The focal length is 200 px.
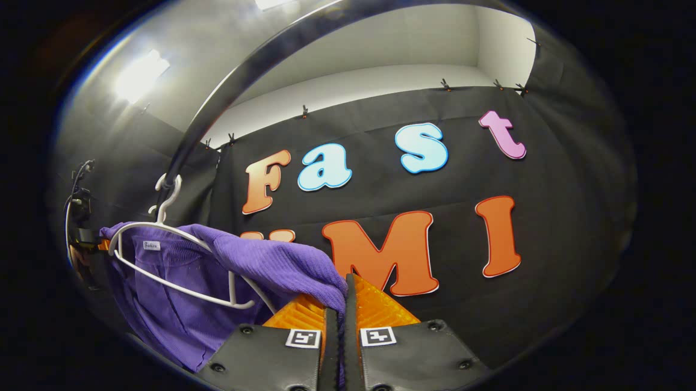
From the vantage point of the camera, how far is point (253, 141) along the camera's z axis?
3.649 feet

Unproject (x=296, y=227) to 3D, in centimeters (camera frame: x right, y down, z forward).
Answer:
(-20.3, 14.6, 74.0)

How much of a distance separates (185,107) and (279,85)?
1675 millimetres

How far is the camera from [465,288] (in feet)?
1.535

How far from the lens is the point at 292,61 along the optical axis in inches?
72.26

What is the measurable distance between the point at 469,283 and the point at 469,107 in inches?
33.88

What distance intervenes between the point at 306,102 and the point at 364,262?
209.0 cm

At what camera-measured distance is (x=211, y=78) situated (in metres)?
1.614

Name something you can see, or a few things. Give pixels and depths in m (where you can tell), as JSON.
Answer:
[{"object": "jacket", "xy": [274, 263], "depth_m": 0.109}, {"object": "rail", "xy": [264, 55]}, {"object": "hanger", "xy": [172, 271]}]

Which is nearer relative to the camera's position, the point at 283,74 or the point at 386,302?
the point at 386,302

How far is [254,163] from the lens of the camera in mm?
1002

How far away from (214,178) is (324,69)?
2.065 meters

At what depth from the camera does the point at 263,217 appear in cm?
82.6

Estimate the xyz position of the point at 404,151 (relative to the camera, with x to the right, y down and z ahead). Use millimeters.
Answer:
(224, -197, 725)

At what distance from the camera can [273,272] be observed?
0.105m

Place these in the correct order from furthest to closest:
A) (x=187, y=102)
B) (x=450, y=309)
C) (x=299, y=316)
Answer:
(x=187, y=102) > (x=450, y=309) > (x=299, y=316)

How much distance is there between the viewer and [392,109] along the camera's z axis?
84.7cm

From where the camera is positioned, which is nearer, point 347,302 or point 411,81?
point 347,302
